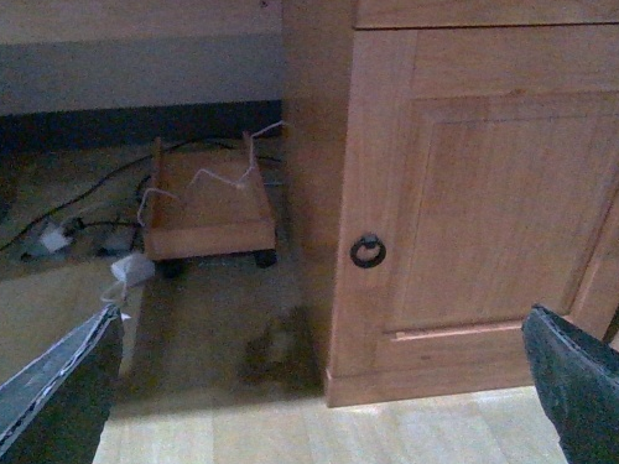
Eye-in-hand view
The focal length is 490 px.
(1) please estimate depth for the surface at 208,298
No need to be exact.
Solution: 36 in.
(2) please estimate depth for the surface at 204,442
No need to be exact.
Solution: 27 in.
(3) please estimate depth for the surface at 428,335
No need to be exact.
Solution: 26 in.
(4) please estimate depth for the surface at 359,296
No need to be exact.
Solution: 24 in.
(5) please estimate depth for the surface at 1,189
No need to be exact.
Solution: 51 in.
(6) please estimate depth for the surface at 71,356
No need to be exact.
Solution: 3 in.
